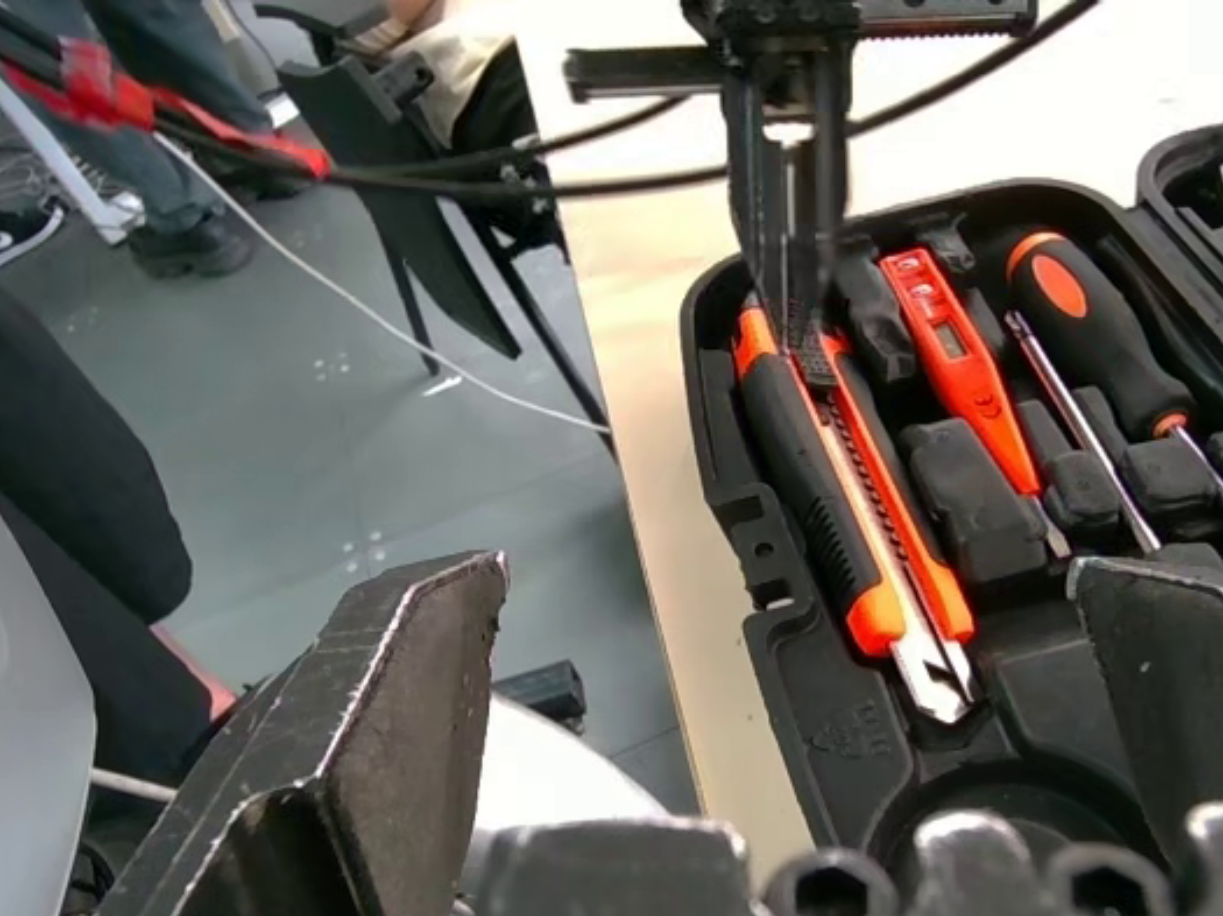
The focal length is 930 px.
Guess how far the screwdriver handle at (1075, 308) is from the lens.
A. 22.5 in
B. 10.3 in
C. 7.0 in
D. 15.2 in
B
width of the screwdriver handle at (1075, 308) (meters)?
0.025 m.
